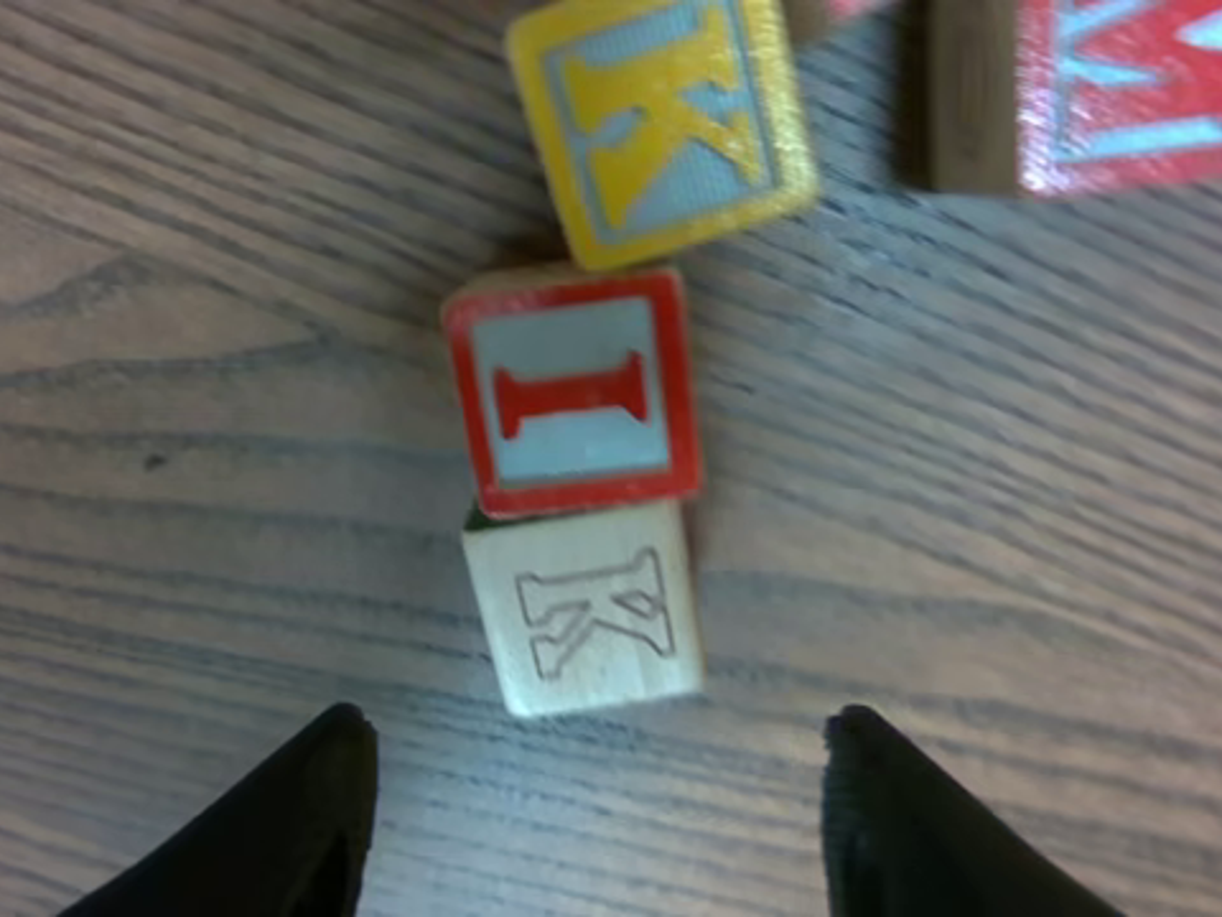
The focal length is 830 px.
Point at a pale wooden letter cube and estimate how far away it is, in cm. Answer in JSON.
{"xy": [581, 576], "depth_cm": 11.3}
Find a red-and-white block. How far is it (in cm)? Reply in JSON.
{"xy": [566, 340], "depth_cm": 10.2}
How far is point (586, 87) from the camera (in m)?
0.093
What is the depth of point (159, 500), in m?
0.145
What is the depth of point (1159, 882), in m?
0.162
